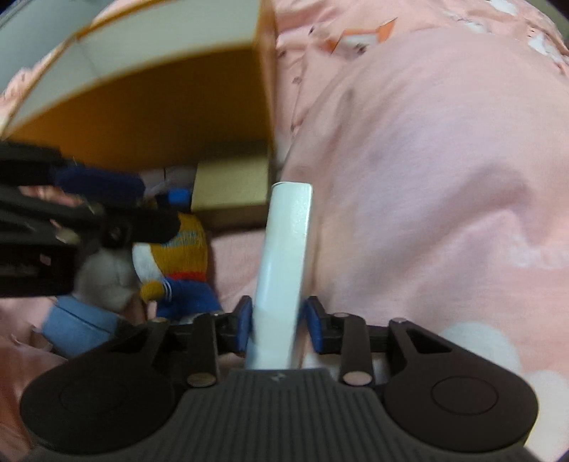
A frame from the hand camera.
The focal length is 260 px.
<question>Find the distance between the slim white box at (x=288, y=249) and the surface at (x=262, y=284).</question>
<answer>They're about 2.2 cm apart.</answer>
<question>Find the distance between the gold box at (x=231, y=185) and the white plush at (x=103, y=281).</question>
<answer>They're about 12.1 cm apart.</answer>
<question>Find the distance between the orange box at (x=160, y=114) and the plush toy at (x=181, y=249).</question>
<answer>They're about 9.9 cm apart.</answer>
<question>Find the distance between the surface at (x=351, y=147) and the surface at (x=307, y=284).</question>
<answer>They're about 8.4 cm apart.</answer>
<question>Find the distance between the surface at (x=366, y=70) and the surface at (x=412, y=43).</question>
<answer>They're about 5.5 cm apart.</answer>
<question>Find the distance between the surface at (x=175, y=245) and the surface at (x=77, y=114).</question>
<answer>They're about 13.6 cm apart.</answer>
